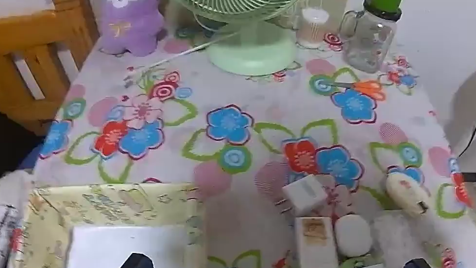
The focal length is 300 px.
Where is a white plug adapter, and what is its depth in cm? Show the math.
Location: (303, 196)
Endpoints: (292, 182), (309, 212)
Size in the image = √((309 - 292)² + (212 - 182)²) = 34 px
Real size ≈ 4.4 cm
Depth = focal length · real size / size in the image = 300 · 4.4 / 34 = 38.8 cm
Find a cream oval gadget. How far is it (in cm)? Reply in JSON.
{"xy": [406, 194], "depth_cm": 38.9}
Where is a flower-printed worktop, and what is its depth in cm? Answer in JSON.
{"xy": [223, 103], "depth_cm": 47.4}
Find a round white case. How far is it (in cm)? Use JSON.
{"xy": [353, 233], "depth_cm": 36.0}
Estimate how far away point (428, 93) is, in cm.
80.5
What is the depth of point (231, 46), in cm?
52.4
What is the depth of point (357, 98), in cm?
51.4
